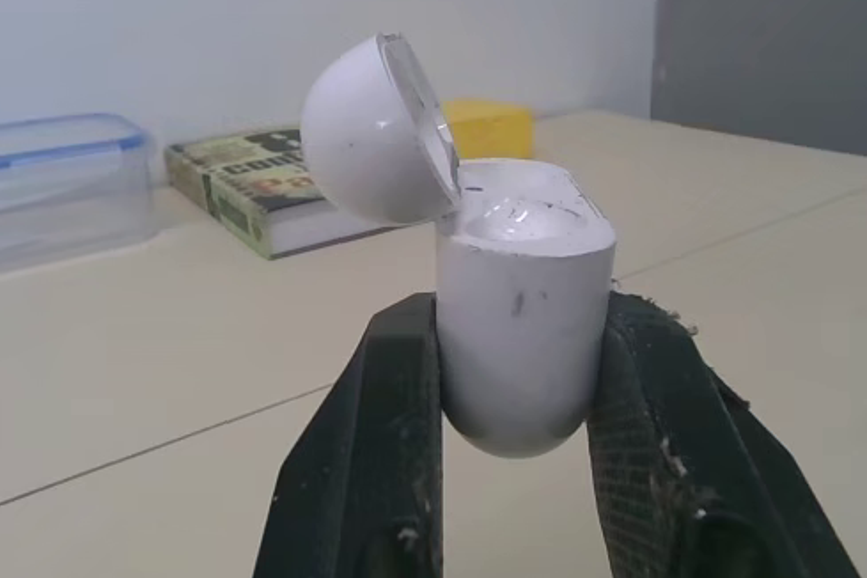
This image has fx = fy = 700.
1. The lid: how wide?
0.6 inches
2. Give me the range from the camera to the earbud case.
2.9 inches
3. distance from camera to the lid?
2.8 inches
